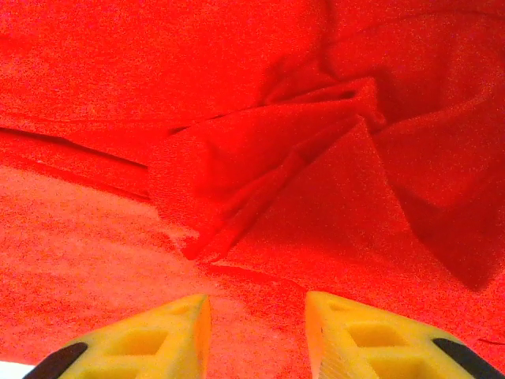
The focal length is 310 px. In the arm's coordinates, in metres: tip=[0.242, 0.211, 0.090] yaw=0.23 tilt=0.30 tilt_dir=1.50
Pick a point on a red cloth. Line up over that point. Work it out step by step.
Red cloth: pixel (282, 126)
Spot straight below the gripper: (246, 249)
Error right in the picture ~ 0.017 m
Error up in the picture ~ 0.057 m
Picture right, in the arm's axes = (cos(yaw), sin(yaw)) = (cos(0.23), sin(0.23)) = (0.974, 0.228)
Picture up, in the arm's axes = (-sin(yaw), cos(yaw)) = (-0.228, 0.974)
Move = error right * picture right + error up * picture up = 0.017 * (0.974, 0.228) + 0.057 * (-0.228, 0.974) = (0.004, 0.059) m
Target = tip + move = (0.242, 0.211) + (0.004, 0.059) = (0.246, 0.270) m
Distance to move = sqrt(0.004**2 + 0.059**2) = 0.059 m
Lined up already (within 0.02 m)? 0.059 >= 0.02, so no
